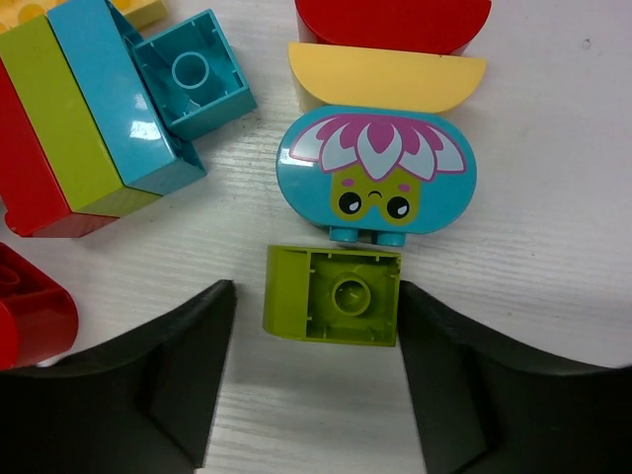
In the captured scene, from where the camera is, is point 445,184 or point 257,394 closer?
point 445,184

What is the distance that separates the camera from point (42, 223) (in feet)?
0.406

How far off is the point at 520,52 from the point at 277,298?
0.133m

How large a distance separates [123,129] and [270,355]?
96 mm

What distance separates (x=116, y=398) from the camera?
64 mm

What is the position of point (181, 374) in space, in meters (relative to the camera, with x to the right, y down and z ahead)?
(-0.032, 0.034, 0.095)

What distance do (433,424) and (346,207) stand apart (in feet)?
0.212

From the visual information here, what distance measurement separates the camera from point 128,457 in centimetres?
7.1

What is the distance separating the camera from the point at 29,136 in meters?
0.124

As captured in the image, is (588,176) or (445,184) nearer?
(445,184)

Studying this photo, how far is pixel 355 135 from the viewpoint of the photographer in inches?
4.72

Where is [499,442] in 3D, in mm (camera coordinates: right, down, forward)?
(32, 35, 65)

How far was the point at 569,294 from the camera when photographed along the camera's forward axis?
149 mm

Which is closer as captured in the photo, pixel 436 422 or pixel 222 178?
pixel 436 422

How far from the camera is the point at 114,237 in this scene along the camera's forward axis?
0.505ft

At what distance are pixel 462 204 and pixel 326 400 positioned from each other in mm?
90

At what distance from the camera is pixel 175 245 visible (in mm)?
153

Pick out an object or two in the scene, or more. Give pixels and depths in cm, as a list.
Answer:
- yellow curved brick (385, 74): 12.0 cm
- red curved brick (394, 18): 12.2 cm
- lime green brick (333, 309): 13.4 cm
- teal oval brick (377, 173): 12.0 cm
- small teal square brick (193, 72): 13.8 cm
